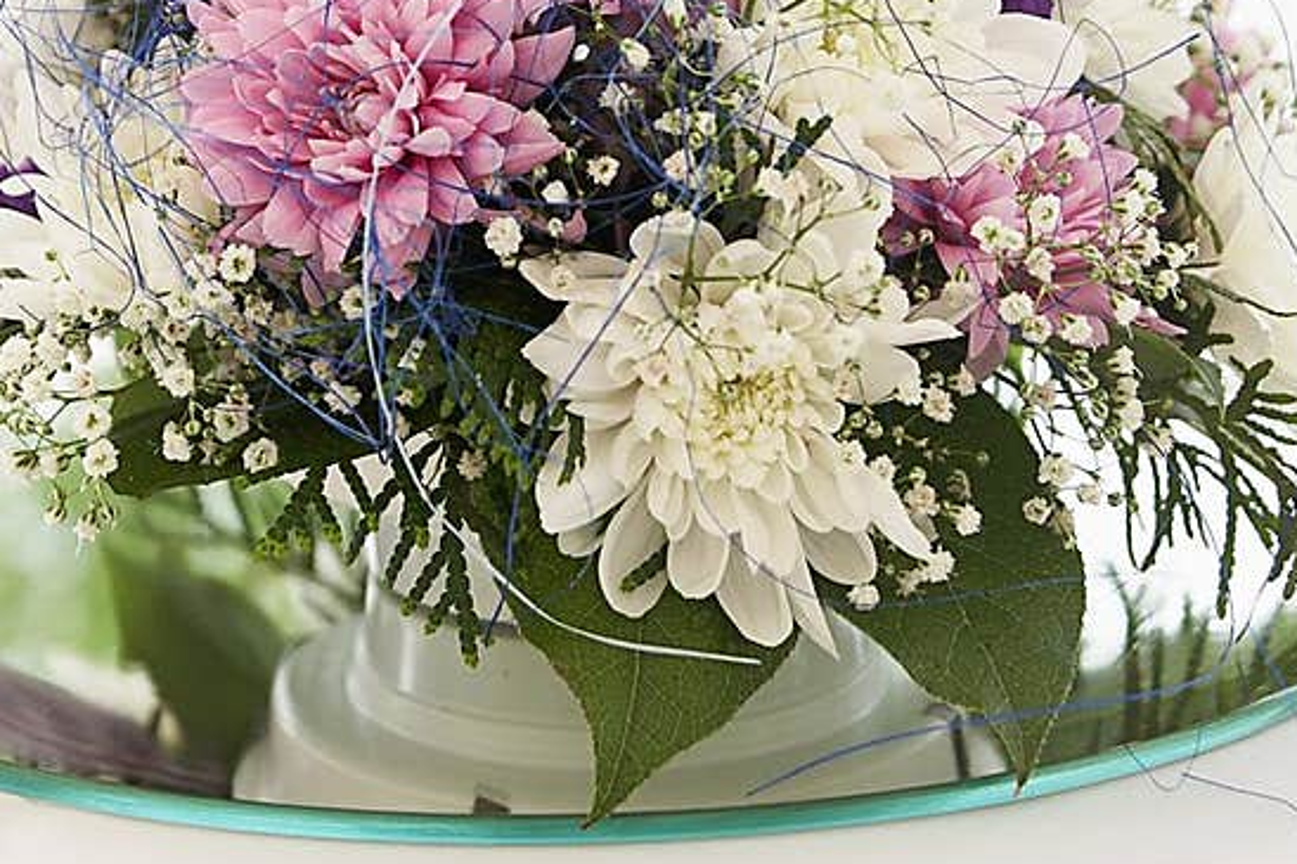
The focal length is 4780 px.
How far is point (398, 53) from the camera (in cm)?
77.3
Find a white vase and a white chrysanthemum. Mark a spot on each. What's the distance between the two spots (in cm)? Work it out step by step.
White vase: at (533, 723), depth ≈ 78.8 cm
White chrysanthemum: at (711, 427), depth ≈ 75.7 cm
Difference across the image ≈ 5.9 cm
Depth difference = 78.8 - 75.7 = 3.1 cm
Total distance = sqrt(difference across the image^2 + depth difference^2) = sqrt(5.9^2 + 3.1^2) = 6.7 cm
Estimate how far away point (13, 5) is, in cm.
87.0
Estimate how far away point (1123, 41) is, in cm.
82.8
